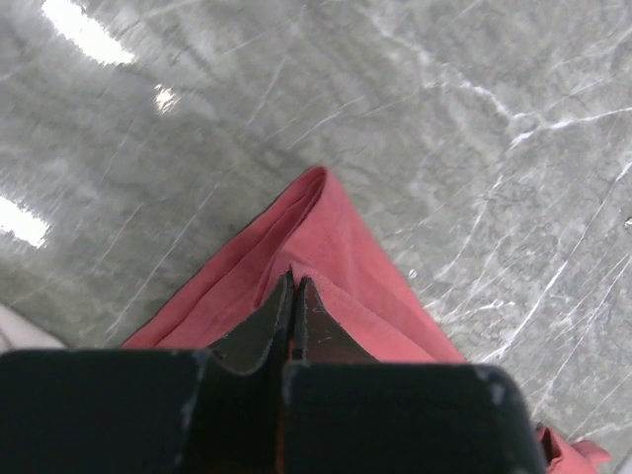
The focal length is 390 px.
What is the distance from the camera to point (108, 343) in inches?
7.32

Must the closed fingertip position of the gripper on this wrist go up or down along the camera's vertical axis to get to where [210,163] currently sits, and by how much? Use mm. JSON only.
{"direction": "up", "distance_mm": 53}

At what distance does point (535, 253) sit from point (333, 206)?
0.655 ft

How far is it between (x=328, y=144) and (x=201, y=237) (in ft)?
0.263

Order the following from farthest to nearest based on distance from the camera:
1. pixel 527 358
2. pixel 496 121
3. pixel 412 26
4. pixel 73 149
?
pixel 527 358, pixel 496 121, pixel 412 26, pixel 73 149

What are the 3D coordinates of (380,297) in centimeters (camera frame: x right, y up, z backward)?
(4.2, -3.7, -24.8)

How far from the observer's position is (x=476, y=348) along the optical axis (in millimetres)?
318

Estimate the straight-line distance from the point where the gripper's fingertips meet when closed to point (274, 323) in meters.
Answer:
0.054

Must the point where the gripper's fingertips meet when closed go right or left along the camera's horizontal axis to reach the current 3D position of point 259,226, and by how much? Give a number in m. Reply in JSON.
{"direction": "left", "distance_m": 0.022}

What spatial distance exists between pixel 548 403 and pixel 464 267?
0.804ft

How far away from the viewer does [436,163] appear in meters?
0.238

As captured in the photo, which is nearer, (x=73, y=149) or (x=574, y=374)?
(x=73, y=149)

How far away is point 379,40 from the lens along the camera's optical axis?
7.74 inches

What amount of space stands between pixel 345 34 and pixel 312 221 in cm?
9.4

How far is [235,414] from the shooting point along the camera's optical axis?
0.050 meters

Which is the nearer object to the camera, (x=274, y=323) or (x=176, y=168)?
(x=274, y=323)

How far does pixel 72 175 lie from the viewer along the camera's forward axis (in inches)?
6.21

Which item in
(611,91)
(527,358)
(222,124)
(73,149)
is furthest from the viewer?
(527,358)

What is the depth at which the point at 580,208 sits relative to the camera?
31.9cm

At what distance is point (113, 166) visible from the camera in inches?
6.42

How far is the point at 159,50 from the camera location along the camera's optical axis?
15.7 cm

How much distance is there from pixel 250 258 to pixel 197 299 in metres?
0.034

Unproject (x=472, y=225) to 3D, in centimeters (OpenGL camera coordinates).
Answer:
(11.0, 1.0, -26.9)

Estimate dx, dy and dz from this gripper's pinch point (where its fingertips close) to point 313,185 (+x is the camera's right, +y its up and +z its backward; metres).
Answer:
(0.005, 0.046, -0.055)

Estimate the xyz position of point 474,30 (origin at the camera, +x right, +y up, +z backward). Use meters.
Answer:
(0.092, 0.120, -0.219)

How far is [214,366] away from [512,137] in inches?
10.81

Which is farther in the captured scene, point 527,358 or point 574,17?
point 527,358
